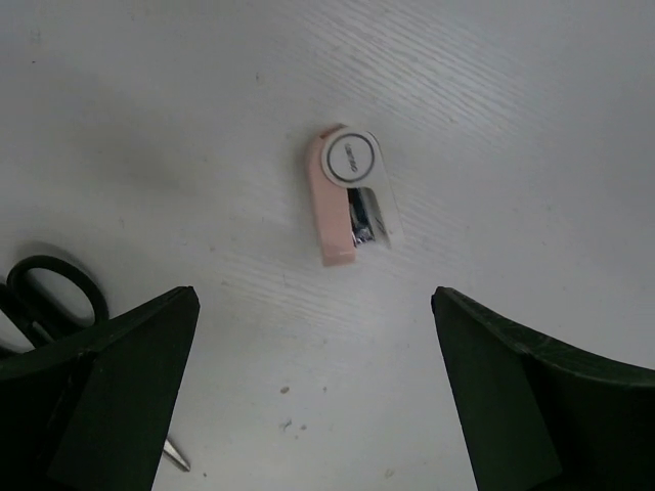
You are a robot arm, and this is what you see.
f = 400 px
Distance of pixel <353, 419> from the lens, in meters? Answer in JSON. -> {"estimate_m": 0.26}
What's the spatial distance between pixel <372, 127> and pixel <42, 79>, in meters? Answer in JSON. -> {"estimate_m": 0.14}
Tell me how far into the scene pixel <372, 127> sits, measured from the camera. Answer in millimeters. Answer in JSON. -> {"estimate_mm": 195}
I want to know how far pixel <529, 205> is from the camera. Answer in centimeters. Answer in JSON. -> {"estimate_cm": 22}
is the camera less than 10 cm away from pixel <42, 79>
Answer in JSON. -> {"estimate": false}
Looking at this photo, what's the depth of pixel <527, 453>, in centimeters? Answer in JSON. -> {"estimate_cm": 8}
